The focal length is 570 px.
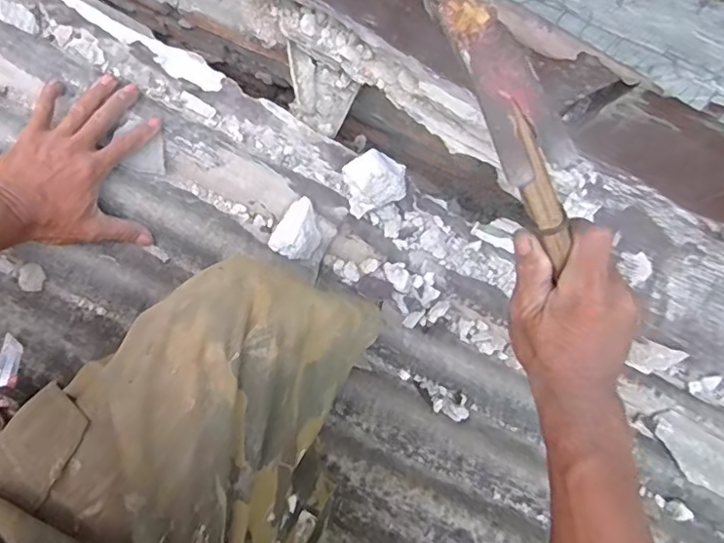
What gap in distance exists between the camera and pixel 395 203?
621mm

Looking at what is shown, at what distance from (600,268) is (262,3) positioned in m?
0.461

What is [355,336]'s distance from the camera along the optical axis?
20.17 inches

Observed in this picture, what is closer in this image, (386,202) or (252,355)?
(252,355)

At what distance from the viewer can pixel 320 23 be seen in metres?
0.598

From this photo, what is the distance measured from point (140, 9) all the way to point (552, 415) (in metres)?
0.658

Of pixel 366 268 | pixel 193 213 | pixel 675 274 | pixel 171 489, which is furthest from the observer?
pixel 675 274

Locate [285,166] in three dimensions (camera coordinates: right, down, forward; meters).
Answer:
(-0.084, -0.114, 0.599)

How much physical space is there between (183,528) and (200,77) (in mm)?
411

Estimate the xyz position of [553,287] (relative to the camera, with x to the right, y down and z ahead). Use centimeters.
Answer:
(12.0, 0.9, 38.1)

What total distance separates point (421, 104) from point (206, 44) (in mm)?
310

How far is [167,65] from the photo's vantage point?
21.38 inches

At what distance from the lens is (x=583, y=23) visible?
42.9 centimetres

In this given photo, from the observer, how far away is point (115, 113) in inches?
20.15

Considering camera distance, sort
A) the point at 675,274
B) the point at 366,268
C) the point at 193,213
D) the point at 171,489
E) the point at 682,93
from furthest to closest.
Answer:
the point at 675,274 → the point at 366,268 → the point at 193,213 → the point at 682,93 → the point at 171,489

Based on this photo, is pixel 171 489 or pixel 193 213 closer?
pixel 171 489

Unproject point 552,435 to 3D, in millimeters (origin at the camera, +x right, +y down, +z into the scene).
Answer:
(123, 106, 400)

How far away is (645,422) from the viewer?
29.36 inches

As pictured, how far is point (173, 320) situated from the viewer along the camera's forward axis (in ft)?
1.410

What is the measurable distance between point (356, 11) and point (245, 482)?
428 mm

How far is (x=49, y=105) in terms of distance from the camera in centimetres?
49.4

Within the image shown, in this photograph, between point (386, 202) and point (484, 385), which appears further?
point (484, 385)

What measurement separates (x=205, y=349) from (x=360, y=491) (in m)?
0.290
